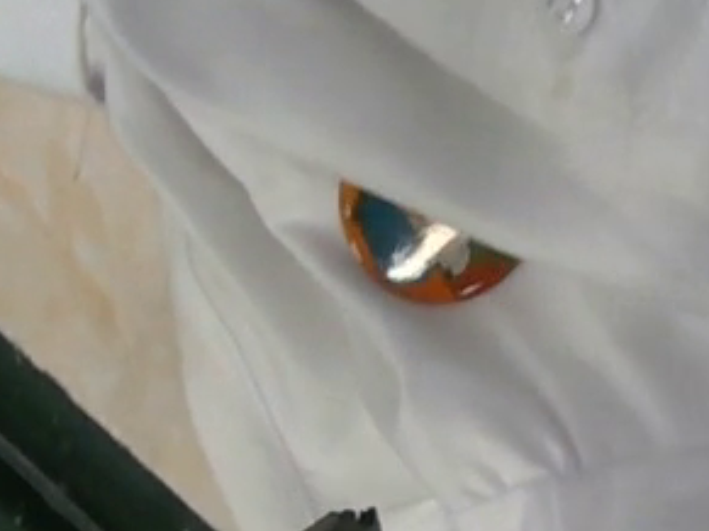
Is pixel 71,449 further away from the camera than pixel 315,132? yes
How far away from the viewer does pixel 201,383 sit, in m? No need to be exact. approximately 0.29 m
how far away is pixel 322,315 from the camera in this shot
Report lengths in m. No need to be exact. approximately 0.27 m
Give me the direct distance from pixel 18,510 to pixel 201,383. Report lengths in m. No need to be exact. approximately 0.08 m
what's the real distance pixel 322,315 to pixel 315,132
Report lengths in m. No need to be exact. approximately 0.06 m
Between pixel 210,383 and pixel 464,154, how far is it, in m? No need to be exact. approximately 0.10 m
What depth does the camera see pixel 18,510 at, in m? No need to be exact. approximately 0.32 m
